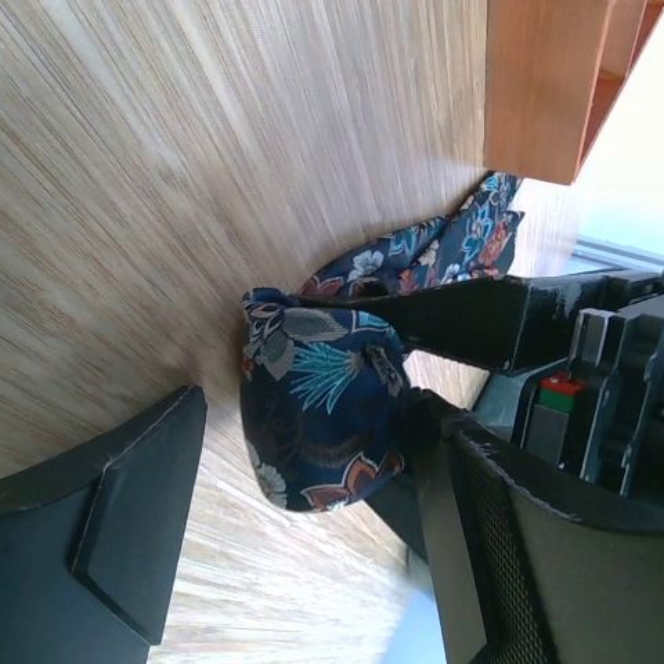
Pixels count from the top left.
how much to nudge the hand left or right for the navy floral fabric necktie
Right 0.6 centimeters
